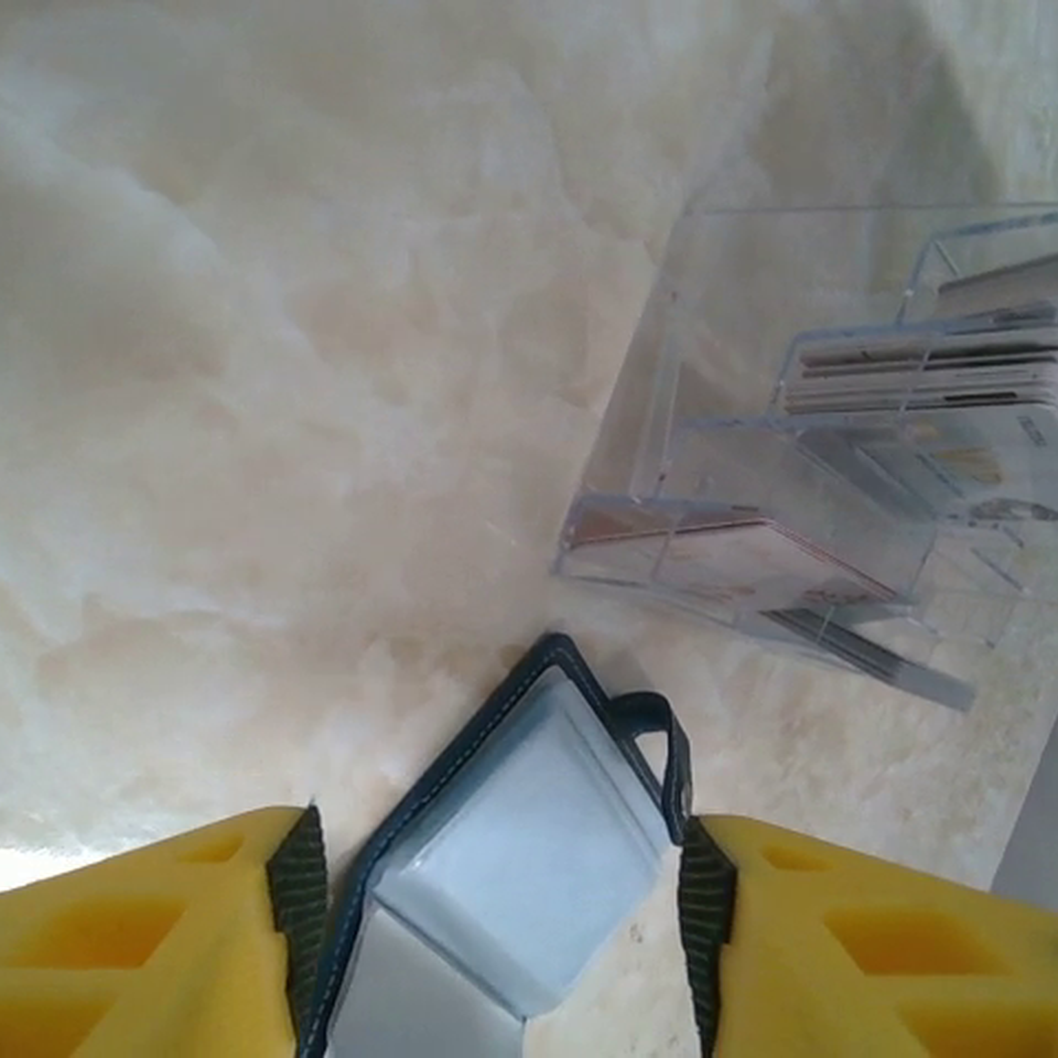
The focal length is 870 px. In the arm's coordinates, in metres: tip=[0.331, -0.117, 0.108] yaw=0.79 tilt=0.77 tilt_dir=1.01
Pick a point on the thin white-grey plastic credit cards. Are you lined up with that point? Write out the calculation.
Thin white-grey plastic credit cards: pixel (953, 389)
Going straight down, the gripper lands at: (151, 606)
Gap right in the image ≈ 0.130 m
Gap up in the image ≈ 0.038 m
Image right, in the arm's axes = (cos(yaw), sin(yaw)) = (cos(0.79), sin(0.79)) = (0.704, 0.710)
Image up, in the arm's axes = (-sin(yaw), cos(yaw)) = (-0.710, 0.704)
Move = gap right × image right + gap up × image up = 0.130 × (0.704, 0.710) + 0.038 × (-0.710, 0.704) = (0.065, 0.119) m
Target = tip + move = (0.331, -0.117) + (0.065, 0.119) = (0.396, 0.002) m
Distance to move = √(0.065² + 0.119²) = 0.136 m
Lined up (within 0.02 m)? 0.136 ≥ 0.02, so no
